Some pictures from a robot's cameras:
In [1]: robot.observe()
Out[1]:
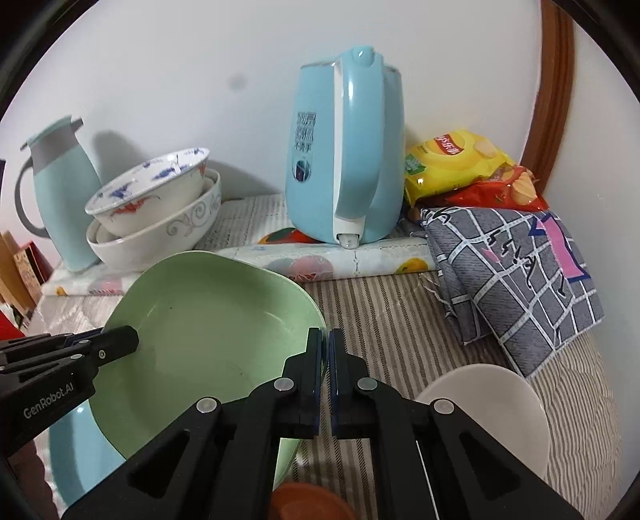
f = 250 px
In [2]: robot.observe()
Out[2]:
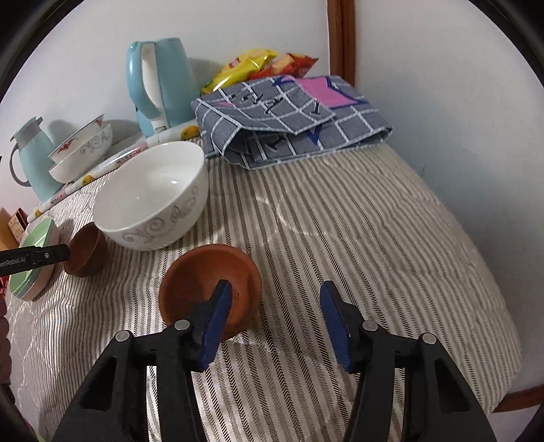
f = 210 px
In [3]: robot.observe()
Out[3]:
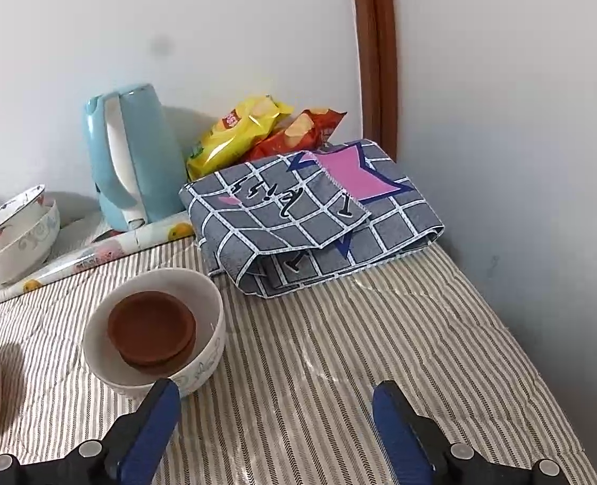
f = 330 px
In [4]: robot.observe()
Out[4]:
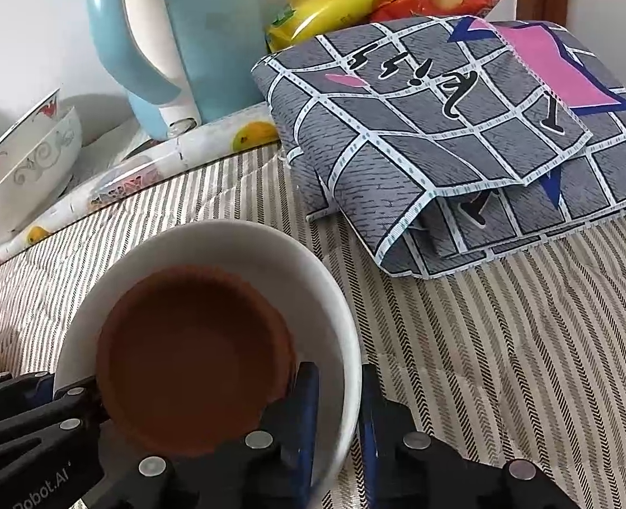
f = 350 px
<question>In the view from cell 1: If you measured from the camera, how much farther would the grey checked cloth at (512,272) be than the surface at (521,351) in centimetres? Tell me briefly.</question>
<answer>Estimated 6 cm.</answer>
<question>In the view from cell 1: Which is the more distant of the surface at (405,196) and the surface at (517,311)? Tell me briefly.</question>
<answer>The surface at (405,196), it's more distant.</answer>
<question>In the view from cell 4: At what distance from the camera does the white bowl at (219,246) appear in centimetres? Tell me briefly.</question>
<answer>The white bowl at (219,246) sits about 13 cm away.</answer>
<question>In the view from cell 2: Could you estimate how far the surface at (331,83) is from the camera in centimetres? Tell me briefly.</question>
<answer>The depth is 28 cm.</answer>
